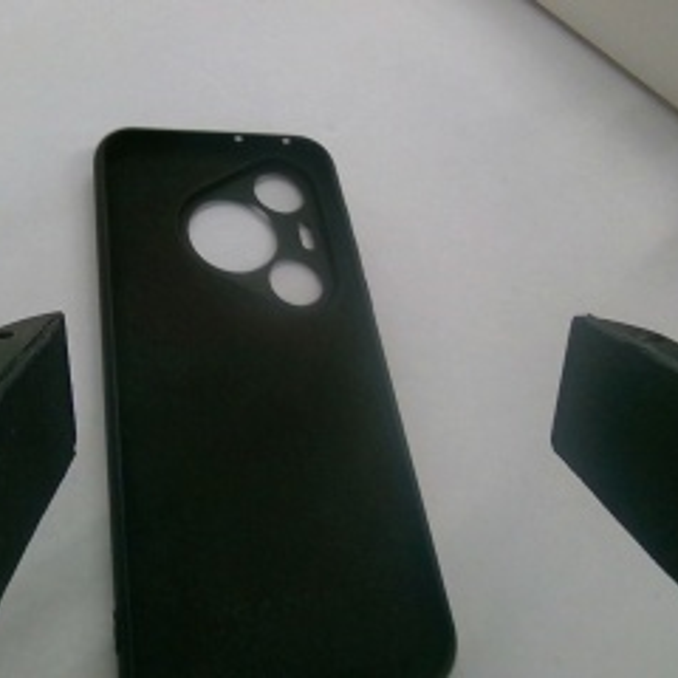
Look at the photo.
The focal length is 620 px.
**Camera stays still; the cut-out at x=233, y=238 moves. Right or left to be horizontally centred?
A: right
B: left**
A

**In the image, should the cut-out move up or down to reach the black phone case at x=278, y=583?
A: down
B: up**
A

